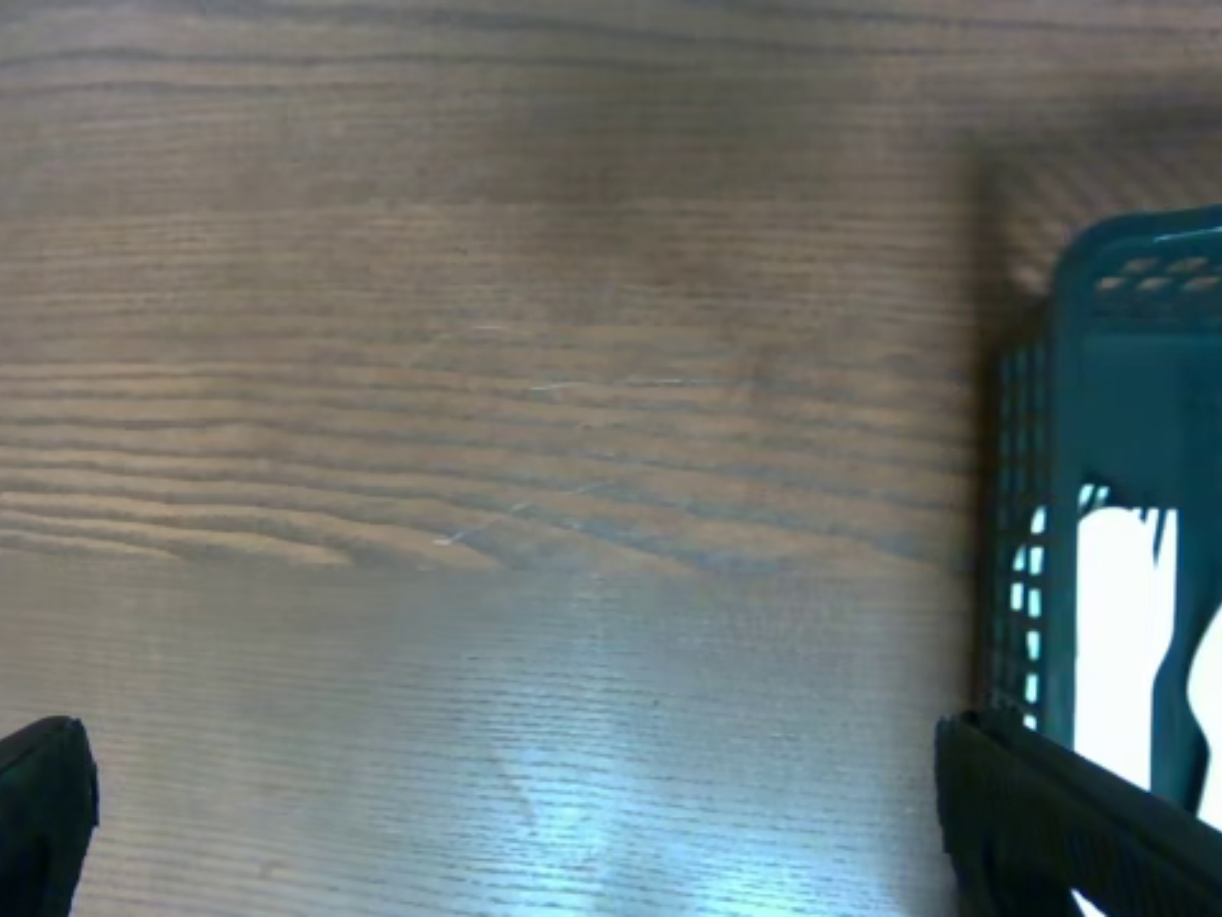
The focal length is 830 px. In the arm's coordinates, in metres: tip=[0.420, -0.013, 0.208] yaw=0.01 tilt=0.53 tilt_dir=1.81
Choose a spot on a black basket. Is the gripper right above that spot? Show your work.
Black basket: at (1174, 378)
Going straight down, the gripper lands at: (613, 585)
Offset right in the image ≈ 0.193 m
Offset up in the image ≈ 0.075 m
Image right, in the arm's axes = (cos(yaw), sin(yaw)) = (cos(0.01), sin(0.01)) = (1.000, 0.010)
Image up, in the arm's axes = (-sin(yaw), cos(yaw)) = (-0.010, 1.000)
Move = offset right × image right + offset up × image up = 0.193 × (1.000, 0.010) + 0.075 × (-0.010, 1.000) = (0.192, 0.077) m
Target = tip + move = (0.420, -0.013) + (0.192, 0.077) = (0.612, 0.064) m
Length of the move = √(0.192² + 0.077²) = 0.207 m
Lined up (within 0.02 m)? 0.207 ≥ 0.02, so no
